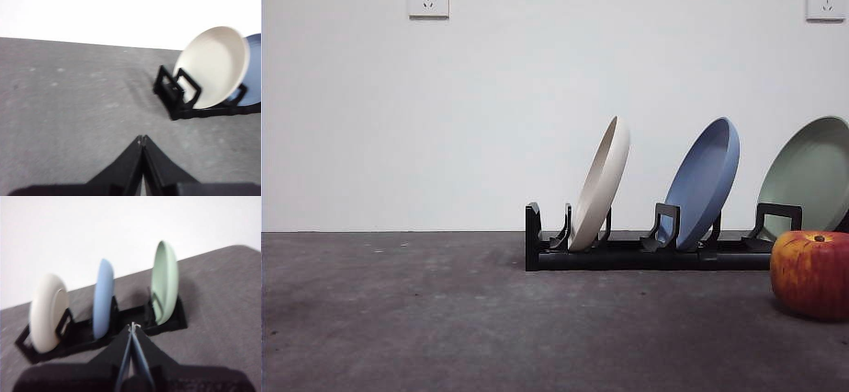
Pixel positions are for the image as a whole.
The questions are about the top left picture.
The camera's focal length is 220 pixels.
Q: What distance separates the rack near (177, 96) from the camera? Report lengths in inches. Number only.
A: 18.9
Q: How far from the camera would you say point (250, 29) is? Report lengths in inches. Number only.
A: 37.0
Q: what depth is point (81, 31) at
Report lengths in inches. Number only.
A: 29.1
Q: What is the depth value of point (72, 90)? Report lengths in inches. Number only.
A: 20.1
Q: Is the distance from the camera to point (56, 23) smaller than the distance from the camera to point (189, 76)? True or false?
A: false
